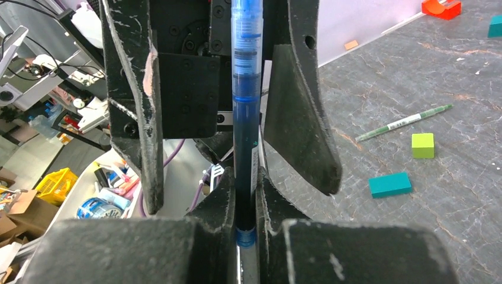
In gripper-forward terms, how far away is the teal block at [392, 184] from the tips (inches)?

3.6

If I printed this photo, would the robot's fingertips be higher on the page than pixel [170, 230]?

yes

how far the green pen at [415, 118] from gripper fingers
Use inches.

14.3

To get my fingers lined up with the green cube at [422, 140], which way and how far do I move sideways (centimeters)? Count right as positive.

+23.9

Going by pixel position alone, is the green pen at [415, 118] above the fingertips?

yes

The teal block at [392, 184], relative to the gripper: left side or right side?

right

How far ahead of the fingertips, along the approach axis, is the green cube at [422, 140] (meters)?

0.141

